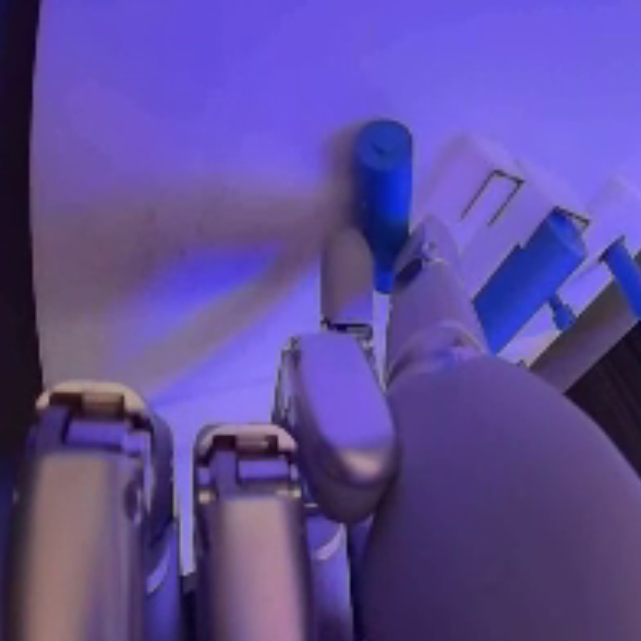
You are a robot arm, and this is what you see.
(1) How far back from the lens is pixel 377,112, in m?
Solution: 0.107
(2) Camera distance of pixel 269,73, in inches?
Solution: 3.5
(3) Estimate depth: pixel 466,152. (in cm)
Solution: 12.7
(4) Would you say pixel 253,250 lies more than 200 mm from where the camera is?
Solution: No.
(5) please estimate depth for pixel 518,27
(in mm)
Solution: 102
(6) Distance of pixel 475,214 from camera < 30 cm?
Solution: Yes.
